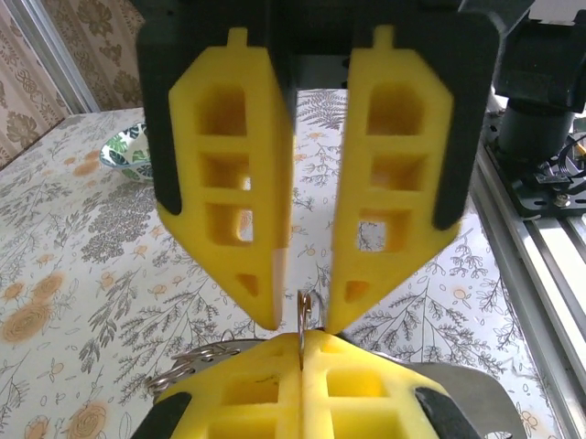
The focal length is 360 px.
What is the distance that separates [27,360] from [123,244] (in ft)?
0.45

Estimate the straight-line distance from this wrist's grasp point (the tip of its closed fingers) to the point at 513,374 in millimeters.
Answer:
214

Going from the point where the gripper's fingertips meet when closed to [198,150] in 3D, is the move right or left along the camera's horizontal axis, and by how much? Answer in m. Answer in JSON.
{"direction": "left", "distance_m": 0.022}

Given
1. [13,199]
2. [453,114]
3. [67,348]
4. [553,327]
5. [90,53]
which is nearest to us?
[453,114]

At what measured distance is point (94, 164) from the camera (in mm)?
553

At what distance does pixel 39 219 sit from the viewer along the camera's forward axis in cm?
46.2

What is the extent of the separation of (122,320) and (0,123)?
52.2cm

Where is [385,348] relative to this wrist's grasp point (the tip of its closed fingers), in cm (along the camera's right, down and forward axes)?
(6.4, 6.1, 17.0)

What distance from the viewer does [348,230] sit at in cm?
7.4

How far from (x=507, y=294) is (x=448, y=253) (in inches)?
2.25

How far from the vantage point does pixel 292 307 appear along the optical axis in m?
0.30

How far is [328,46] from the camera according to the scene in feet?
0.32

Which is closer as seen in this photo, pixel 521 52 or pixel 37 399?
pixel 37 399

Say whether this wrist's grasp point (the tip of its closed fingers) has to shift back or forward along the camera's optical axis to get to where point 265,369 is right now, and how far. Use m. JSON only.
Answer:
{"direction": "back", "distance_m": 0.022}

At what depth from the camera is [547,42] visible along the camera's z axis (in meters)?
0.29

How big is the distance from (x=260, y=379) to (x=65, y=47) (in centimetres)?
85.4

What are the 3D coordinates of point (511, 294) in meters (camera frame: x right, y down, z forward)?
(0.173, 0.059, 0.283)

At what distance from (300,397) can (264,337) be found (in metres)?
0.23

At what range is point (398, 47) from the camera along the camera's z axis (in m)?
0.06

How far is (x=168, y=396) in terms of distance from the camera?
6.3 centimetres

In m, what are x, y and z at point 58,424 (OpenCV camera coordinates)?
(-0.174, 0.150, 0.259)

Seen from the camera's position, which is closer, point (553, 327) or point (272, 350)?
point (272, 350)

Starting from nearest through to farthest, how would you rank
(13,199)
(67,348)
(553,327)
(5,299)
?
(553,327), (67,348), (5,299), (13,199)

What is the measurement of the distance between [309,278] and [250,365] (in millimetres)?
253

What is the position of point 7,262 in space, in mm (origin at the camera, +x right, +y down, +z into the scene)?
(-332, 49, 406)

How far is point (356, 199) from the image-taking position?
0.235 feet
